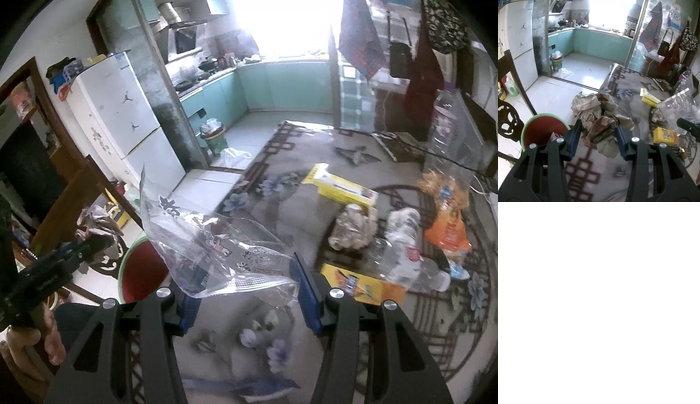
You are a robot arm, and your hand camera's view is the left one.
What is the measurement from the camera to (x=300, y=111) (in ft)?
7.684

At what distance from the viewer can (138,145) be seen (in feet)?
4.436

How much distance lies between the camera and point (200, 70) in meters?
2.165

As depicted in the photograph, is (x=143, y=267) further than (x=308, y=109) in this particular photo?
No

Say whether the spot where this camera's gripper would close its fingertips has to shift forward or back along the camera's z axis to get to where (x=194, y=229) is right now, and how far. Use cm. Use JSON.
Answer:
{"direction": "back", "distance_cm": 1.9}

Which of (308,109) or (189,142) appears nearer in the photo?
(189,142)

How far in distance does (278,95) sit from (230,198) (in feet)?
8.074

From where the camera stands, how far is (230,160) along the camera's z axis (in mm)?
1841

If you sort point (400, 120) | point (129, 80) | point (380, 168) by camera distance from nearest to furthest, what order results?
point (380, 168) → point (400, 120) → point (129, 80)

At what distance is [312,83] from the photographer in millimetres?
1934

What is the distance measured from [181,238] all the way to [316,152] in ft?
1.494

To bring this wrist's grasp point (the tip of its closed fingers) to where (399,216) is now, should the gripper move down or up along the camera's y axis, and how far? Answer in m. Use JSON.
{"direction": "up", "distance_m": 0.024}

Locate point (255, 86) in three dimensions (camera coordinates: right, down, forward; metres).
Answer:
(0.079, -1.739, 2.299)

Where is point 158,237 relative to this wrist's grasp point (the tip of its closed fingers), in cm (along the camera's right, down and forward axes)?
(-5.4, -2.0, -2.8)

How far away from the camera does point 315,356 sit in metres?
0.193

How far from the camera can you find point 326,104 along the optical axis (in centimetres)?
209.2

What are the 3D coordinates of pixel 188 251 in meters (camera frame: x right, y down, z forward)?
(-0.033, 0.023, 0.098)

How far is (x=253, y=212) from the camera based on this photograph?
1.269 feet

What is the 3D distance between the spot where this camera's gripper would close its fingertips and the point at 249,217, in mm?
253

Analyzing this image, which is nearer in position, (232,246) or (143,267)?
(232,246)

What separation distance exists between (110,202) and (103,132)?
2.892 feet

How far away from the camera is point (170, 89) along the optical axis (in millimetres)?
1273

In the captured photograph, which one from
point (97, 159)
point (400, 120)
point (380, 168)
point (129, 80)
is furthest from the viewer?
point (97, 159)

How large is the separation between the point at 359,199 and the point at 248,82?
8.829 ft

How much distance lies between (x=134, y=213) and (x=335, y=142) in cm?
70.7

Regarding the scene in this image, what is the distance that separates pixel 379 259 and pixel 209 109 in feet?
7.397

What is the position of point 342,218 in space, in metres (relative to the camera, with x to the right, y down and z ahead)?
(0.146, 0.016, 0.275)
